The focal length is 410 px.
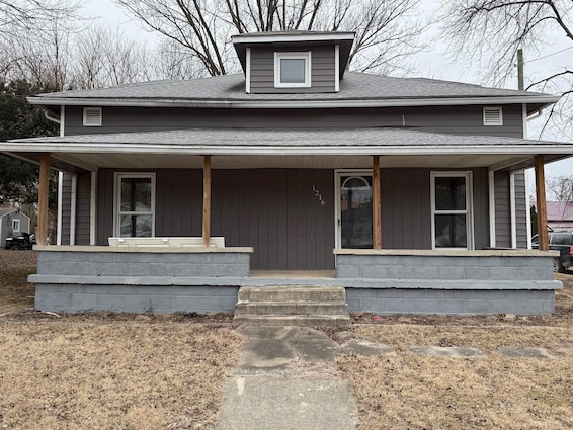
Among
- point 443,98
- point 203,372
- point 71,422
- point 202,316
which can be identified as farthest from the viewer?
point 443,98

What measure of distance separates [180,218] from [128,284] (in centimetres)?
222

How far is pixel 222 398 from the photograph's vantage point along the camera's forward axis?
11.8 feet

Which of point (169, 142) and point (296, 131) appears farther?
point (296, 131)

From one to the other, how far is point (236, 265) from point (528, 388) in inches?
170

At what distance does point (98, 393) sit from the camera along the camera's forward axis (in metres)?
3.66

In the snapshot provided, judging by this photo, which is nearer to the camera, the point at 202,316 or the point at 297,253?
the point at 202,316

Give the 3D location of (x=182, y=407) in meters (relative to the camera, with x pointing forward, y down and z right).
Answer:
(3.42, 1.59, -0.86)

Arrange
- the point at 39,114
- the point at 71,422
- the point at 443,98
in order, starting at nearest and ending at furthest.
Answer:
the point at 71,422
the point at 443,98
the point at 39,114

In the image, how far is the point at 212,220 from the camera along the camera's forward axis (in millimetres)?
8706

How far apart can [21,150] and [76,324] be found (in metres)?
2.93

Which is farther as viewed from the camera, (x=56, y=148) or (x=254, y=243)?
(x=254, y=243)

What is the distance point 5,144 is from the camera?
6520 millimetres

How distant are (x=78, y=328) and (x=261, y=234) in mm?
3886

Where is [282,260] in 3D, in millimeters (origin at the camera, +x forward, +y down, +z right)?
(8580, 948, -75)

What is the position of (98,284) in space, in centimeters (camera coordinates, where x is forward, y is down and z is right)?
(677, 115, -309)

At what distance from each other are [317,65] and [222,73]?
11.4 meters

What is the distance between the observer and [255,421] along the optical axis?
3.23 m

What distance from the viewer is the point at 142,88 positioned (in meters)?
9.73

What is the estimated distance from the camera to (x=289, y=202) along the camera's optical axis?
8645 millimetres

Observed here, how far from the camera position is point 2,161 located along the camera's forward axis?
1012cm

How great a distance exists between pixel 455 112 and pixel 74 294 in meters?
8.22

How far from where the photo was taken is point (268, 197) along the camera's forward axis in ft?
28.4
